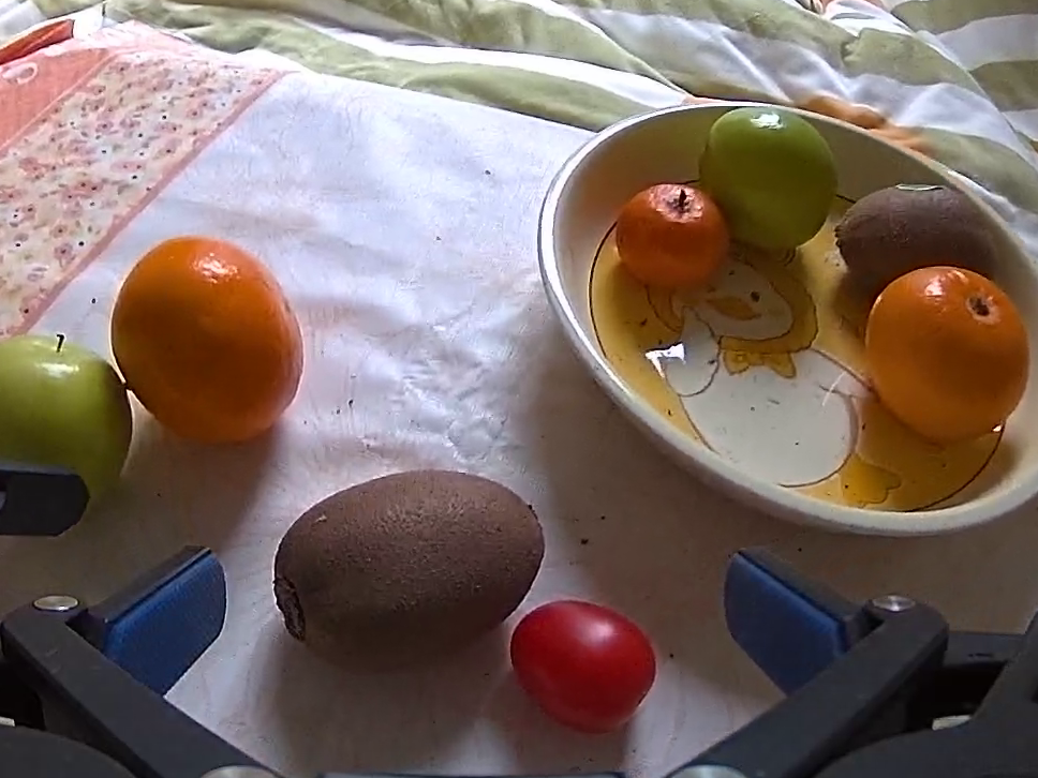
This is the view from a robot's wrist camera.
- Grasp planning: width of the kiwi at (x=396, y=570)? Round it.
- 5 cm
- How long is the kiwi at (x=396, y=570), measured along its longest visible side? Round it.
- 7 cm
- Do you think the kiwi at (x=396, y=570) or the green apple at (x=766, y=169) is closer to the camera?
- the kiwi
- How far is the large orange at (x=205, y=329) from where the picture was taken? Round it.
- 21 cm
